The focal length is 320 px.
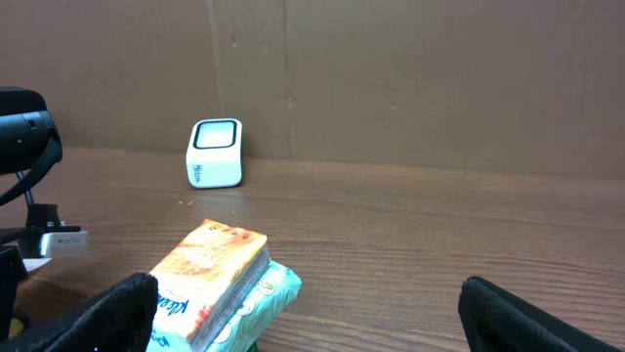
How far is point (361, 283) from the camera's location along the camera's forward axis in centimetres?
34.4

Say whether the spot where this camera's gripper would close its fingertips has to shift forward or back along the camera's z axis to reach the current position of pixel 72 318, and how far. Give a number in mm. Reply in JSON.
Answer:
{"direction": "back", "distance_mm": 30}

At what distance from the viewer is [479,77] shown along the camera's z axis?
520 millimetres

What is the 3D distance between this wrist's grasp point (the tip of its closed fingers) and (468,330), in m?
0.047

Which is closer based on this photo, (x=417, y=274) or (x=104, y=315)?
(x=104, y=315)

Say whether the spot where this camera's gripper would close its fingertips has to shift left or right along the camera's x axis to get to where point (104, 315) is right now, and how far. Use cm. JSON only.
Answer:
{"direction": "left", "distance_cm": 4.7}

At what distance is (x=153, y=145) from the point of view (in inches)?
28.04

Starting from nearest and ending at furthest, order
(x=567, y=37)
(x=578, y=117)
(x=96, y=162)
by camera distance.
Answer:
(x=567, y=37), (x=578, y=117), (x=96, y=162)

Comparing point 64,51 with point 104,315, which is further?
point 64,51

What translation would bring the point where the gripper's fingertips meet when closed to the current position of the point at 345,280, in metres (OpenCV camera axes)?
(0.039, 0.081, 0.254)

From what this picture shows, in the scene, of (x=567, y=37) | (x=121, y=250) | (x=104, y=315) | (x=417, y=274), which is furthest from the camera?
(x=567, y=37)

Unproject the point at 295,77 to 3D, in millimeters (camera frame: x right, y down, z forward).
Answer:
(-26, -179, 583)

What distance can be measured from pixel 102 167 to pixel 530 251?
742 millimetres

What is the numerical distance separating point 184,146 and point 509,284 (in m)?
0.634

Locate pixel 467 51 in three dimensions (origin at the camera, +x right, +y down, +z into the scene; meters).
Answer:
(0.255, -0.199, 0.509)

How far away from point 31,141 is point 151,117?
454mm

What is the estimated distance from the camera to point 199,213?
474 millimetres

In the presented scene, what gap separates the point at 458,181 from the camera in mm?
555

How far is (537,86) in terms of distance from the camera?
0.508 meters

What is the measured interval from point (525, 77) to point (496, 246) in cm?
29.5

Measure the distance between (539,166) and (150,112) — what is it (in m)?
0.771

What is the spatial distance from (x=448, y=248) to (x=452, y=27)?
0.346 meters

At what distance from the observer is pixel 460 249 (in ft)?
1.278

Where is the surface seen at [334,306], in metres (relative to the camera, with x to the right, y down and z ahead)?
(0.025, 0.132, 0.316)

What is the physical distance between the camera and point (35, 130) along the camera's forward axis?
25.6cm

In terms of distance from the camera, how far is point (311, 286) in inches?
13.42

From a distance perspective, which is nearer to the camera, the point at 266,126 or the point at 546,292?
the point at 546,292
